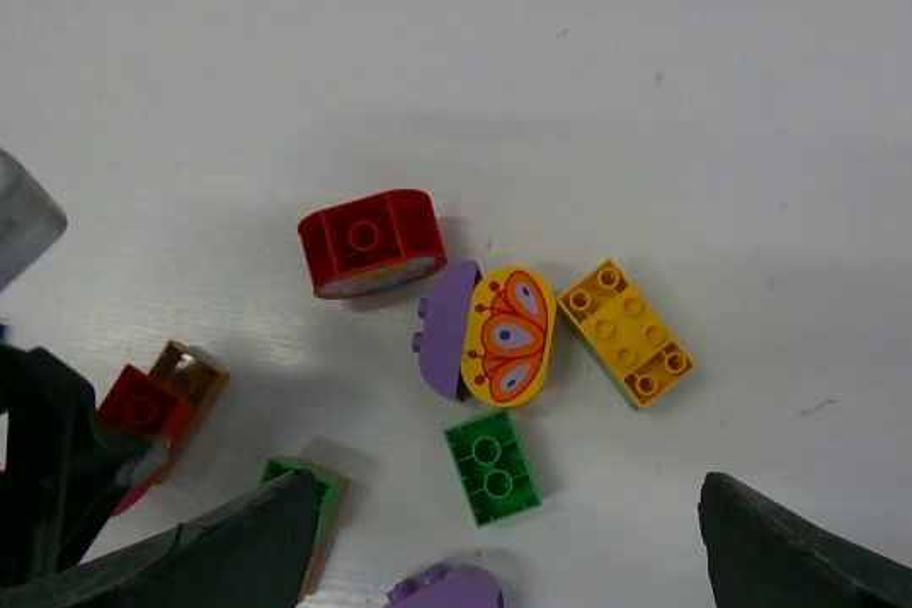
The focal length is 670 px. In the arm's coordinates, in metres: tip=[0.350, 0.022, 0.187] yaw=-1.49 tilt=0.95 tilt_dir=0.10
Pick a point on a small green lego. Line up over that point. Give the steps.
Small green lego: pixel (487, 450)
Spot straight below the gripper: (532, 469)
Offset right in the picture ~ -0.020 m
Offset up in the picture ~ 0.009 m
Picture right, in the arm's axes = (cos(yaw), sin(yaw)) = (cos(-1.49), sin(-1.49)) = (0.081, -0.997)
Picture up, in the arm's axes = (-sin(yaw), cos(yaw)) = (0.997, 0.081)
Move = offset right * picture right + offset up * picture up = -0.020 * (0.081, -0.997) + 0.009 * (0.997, 0.081) = (0.007, 0.021) m
Goal = tip + move = (0.350, 0.022) + (0.007, 0.021) = (0.357, 0.043) m
Length of the move = sqrt(0.007**2 + 0.021**2) = 0.022 m
Lined up to begin with (within 0.02 m)? 0.022 >= 0.02, so no
